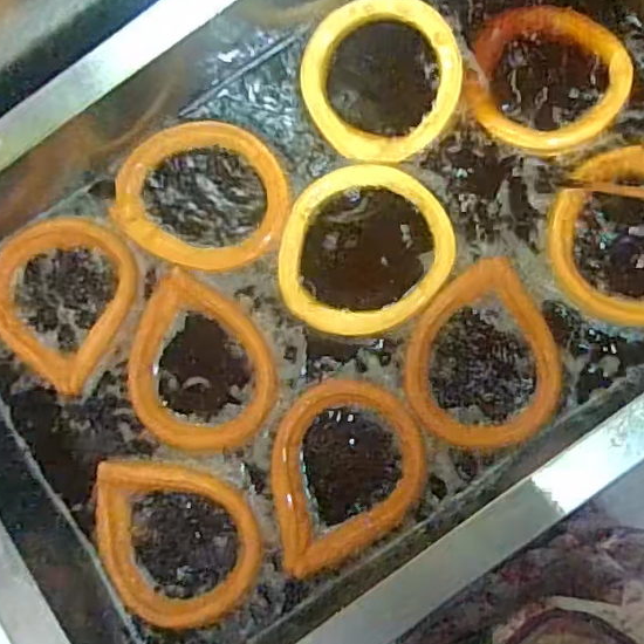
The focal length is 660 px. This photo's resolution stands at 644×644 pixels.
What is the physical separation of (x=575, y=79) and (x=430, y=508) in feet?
1.437

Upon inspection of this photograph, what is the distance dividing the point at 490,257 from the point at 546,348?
0.101m

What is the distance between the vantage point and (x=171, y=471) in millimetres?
659

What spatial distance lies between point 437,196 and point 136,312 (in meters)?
0.320

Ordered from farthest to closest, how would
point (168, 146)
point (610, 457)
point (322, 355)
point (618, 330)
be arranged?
point (168, 146)
point (322, 355)
point (618, 330)
point (610, 457)

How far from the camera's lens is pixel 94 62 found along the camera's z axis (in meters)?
0.667

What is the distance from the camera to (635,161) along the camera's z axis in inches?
23.49

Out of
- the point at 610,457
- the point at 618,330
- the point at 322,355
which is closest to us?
the point at 610,457

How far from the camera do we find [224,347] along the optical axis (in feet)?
2.176

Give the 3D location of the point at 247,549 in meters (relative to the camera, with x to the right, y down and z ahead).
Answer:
(-0.065, 0.212, 0.629)

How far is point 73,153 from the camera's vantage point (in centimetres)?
71.1

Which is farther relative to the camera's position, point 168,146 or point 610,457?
point 168,146

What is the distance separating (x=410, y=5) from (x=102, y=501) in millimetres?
585

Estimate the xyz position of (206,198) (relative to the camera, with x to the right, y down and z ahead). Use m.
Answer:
(-0.112, -0.126, 0.694)

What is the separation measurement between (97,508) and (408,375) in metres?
0.327

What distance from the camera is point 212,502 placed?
654mm

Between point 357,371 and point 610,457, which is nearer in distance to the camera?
point 610,457

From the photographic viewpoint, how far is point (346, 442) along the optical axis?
2.043 feet

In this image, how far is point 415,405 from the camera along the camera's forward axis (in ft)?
1.998

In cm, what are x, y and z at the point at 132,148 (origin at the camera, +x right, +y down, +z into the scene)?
(-19.0, -18.0, 71.7)

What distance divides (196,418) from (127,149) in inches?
11.41

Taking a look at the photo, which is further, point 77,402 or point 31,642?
point 77,402

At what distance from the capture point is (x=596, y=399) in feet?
1.877
